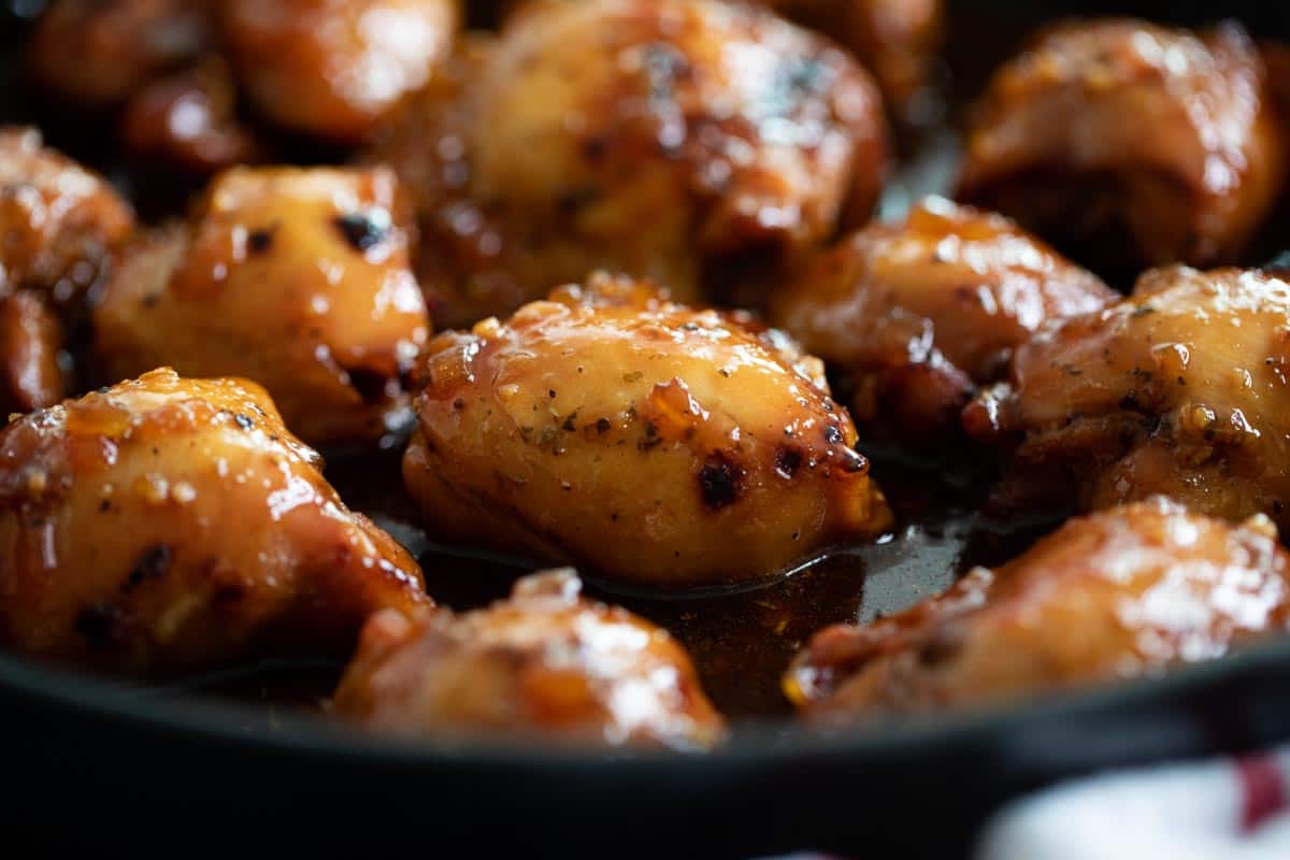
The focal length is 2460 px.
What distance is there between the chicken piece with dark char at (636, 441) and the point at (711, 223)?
Roughly 97 millimeters.
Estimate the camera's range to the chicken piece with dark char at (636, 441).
Roughly 442 millimeters.
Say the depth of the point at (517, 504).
Roughly 452 millimeters.
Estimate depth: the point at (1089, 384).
Roughly 459 millimeters.
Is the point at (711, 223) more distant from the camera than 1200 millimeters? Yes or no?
No.
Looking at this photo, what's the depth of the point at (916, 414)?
Roughly 490 millimeters.
